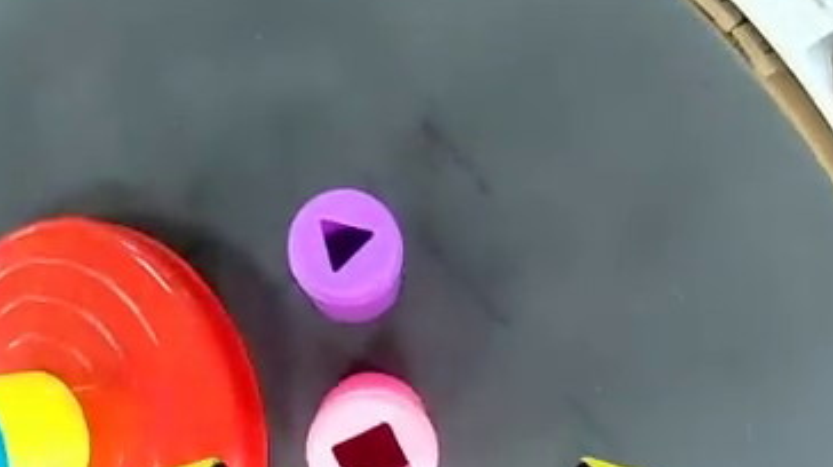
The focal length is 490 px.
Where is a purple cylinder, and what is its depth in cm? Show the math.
Position in the image: (344, 243)
Endpoints: (289, 255), (401, 255)
Span in the image = 401 − 289 = 112 px
Physical span ≈ 3.1 cm
Distance from the camera = focal length × physical span ÷ span in the image = 490 × 3.1 ÷ 112 = 13.6 cm
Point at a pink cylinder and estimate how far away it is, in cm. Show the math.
Position in the image: (369, 440)
Endpoints: (307, 447), (438, 447)
Span in the image = 438 − 307 = 131 px
Physical span ≈ 3.5 cm
Distance from the camera = focal length × physical span ÷ span in the image = 490 × 3.5 ÷ 131 = 13.1 cm
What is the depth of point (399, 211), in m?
0.185
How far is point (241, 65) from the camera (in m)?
0.186
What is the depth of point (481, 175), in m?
0.190
